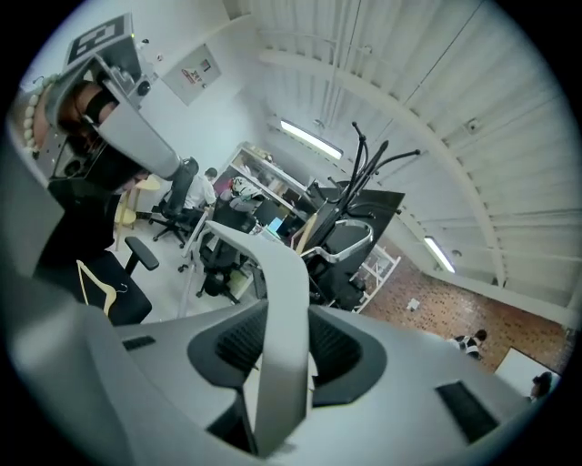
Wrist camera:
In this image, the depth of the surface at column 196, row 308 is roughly 3.6 ft.
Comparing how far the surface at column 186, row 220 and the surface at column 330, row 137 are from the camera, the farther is the surface at column 330, row 137.
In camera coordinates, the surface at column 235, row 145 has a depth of 7.7 ft.
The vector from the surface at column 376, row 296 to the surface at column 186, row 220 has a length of 17.1 ft.
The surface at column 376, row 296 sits 12.2 ft from the camera.
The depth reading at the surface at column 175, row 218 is 4.8 ft.
